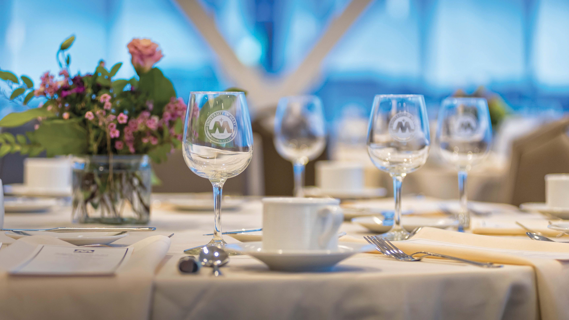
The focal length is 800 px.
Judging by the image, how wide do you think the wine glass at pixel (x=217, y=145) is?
88mm.

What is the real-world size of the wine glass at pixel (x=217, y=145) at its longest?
191mm.

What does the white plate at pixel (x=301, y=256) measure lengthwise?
151mm.

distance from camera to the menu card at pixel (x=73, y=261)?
855mm.

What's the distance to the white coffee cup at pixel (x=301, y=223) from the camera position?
862mm.

